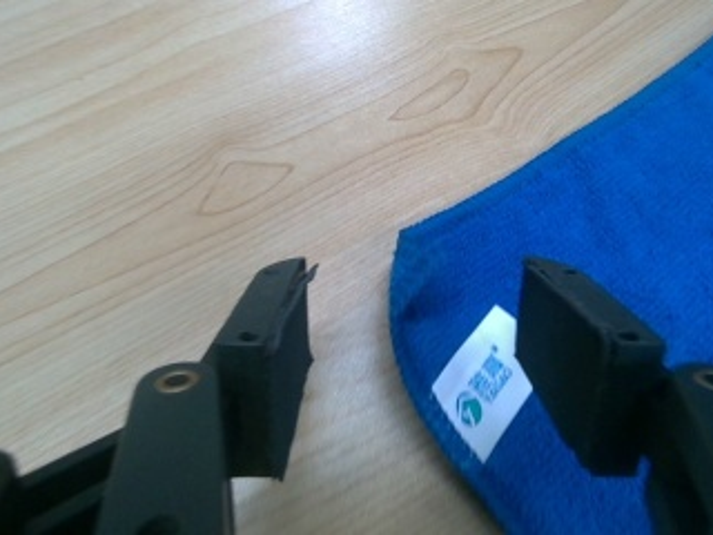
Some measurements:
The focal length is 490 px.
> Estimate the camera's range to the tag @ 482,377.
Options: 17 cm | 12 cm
12 cm
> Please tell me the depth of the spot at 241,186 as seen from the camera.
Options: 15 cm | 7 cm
15 cm
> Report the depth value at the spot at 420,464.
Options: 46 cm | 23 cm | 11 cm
11 cm
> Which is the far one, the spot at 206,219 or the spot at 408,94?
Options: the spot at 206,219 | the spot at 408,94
the spot at 408,94
